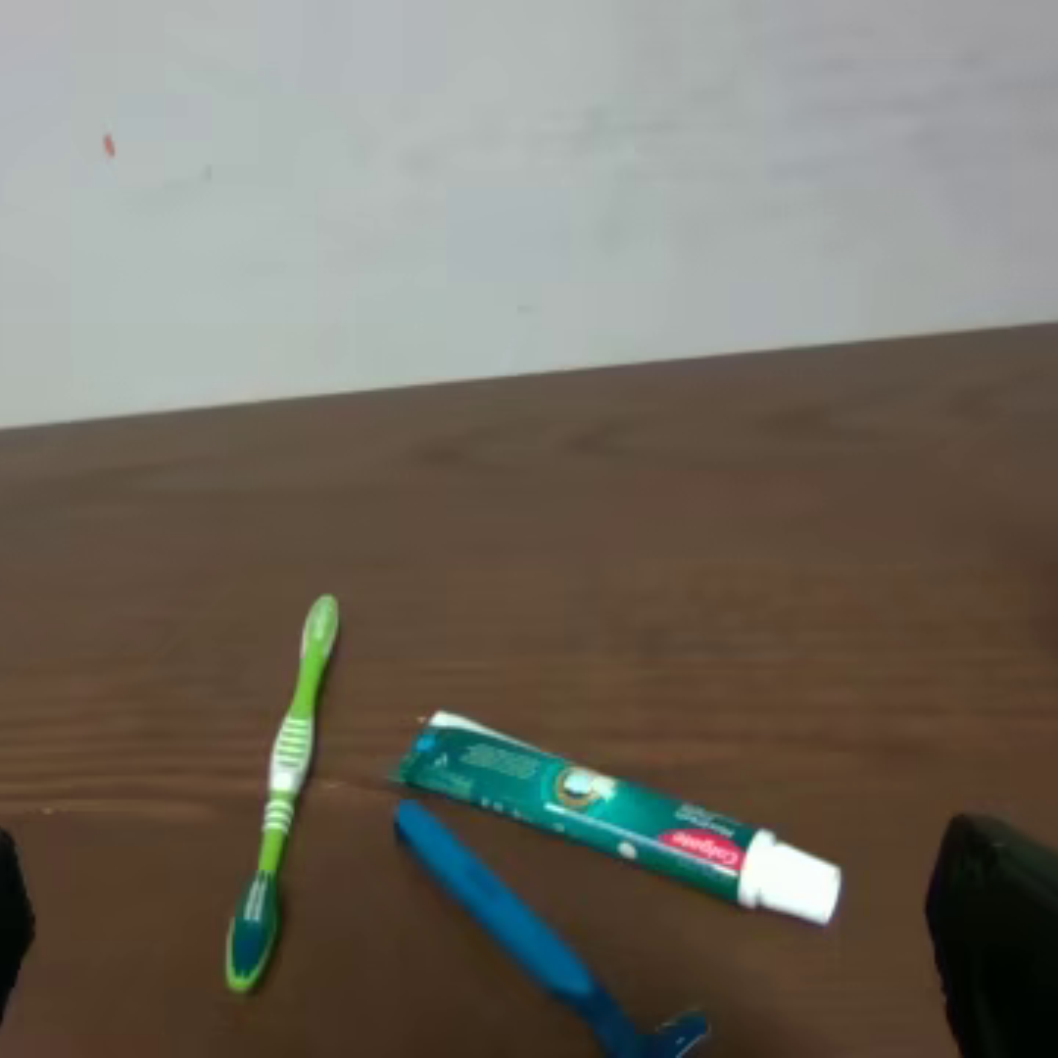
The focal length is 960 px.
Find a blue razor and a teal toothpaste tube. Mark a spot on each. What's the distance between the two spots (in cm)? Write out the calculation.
Blue razor: at (477, 886), depth: about 27.1 cm
Teal toothpaste tube: at (468, 762), depth: about 31.6 cm
Gap across the image: about 2.5 cm
Depth gap = 31.6 - 27.1 = 4.5 cm
Total distance = sqrt(gap across the image^2 + depth gap^2) = sqrt(2.5^2 + 4.5^2) = 5.1 cm
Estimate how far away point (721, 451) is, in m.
0.500
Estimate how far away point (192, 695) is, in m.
0.378
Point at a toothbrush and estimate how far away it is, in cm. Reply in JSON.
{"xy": [254, 921], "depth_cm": 27.4}
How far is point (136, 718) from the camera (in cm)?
37.0
